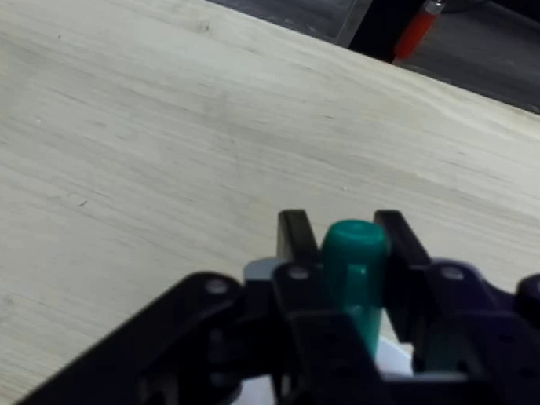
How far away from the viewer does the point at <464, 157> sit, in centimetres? Roughly 32.3 cm.
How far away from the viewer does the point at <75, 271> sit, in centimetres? Roughly 26.4 cm.
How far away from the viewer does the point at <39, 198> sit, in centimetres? Roughly 27.3 cm.
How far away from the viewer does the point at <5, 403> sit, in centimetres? Roughly 23.7 cm.
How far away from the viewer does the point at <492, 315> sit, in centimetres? Roughly 10.8 cm.
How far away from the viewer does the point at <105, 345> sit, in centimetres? Roughly 10.0 cm.
